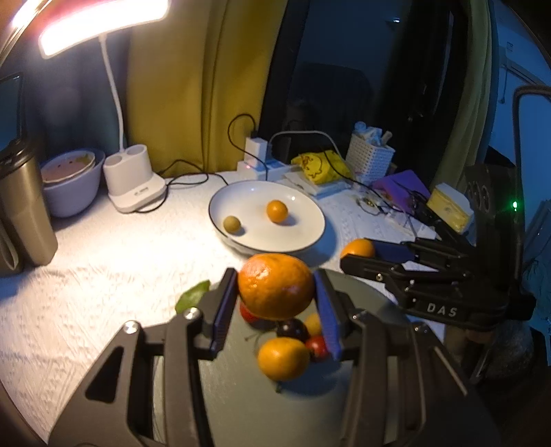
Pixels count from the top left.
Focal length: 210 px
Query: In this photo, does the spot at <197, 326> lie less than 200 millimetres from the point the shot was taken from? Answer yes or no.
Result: yes
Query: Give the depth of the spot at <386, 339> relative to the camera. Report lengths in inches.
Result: 2.4 inches
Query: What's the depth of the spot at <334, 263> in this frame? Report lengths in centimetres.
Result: 29.3 centimetres
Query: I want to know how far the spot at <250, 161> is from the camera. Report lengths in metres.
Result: 0.438 metres
